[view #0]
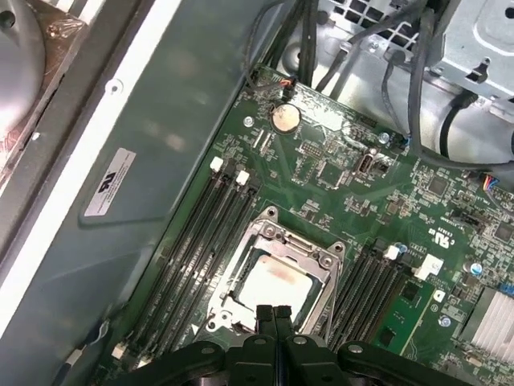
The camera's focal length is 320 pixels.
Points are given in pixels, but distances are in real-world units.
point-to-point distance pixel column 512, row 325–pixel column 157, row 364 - 24.7 centimeters
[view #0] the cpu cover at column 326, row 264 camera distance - 22.4 centimeters
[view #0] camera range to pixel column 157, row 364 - 9.3 centimeters
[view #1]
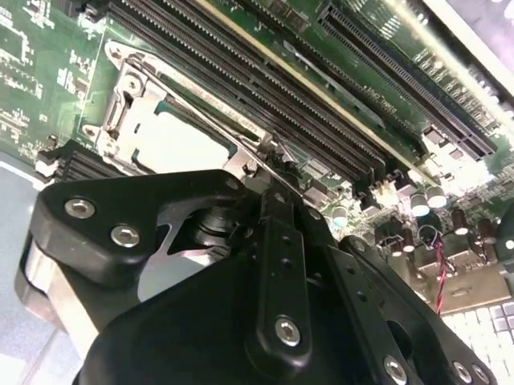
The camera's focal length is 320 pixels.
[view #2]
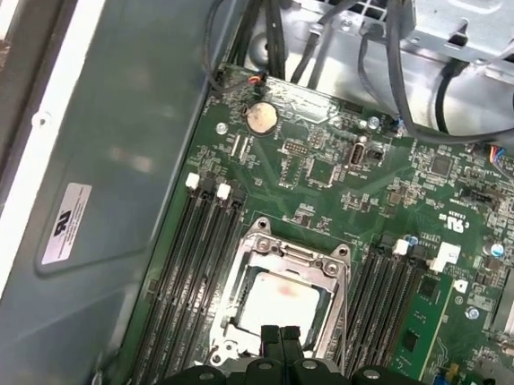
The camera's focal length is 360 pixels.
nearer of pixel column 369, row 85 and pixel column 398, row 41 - pixel column 398, row 41
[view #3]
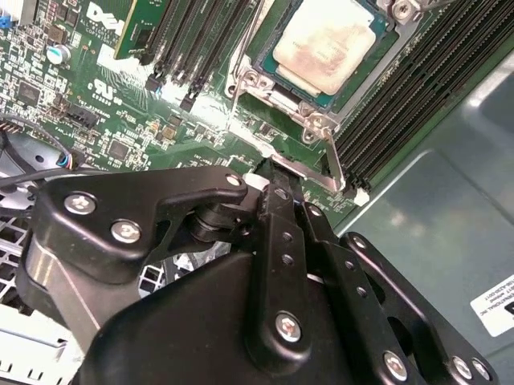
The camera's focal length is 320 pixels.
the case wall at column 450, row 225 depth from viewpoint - 16.0 centimeters
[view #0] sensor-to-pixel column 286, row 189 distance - 23.5 centimeters
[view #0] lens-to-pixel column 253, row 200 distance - 23.5 centimeters
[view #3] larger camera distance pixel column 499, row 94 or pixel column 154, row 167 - pixel column 154, row 167
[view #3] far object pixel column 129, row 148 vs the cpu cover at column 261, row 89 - pixel column 129, row 148
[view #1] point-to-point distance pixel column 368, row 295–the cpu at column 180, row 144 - 11.1 centimeters
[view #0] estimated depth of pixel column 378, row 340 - 21.9 centimeters
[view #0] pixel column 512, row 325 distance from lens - 22.0 centimeters
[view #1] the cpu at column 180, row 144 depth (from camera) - 15.7 centimeters
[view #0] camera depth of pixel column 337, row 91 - 25.1 centimeters
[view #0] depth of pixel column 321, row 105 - 23.7 centimeters
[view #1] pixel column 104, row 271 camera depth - 6.7 centimeters
